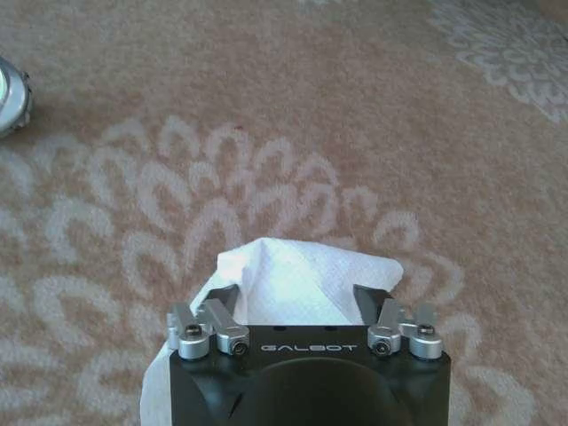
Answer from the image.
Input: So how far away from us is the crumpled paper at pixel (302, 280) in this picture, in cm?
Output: roughly 22.9 cm
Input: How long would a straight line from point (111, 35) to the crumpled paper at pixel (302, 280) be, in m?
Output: roughly 0.321 m
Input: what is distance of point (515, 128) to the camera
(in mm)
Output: roughly 455 mm
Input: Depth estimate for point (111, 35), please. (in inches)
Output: roughly 13.9 in
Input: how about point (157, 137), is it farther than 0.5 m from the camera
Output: no
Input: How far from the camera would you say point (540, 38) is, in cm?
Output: roughly 66.8 cm
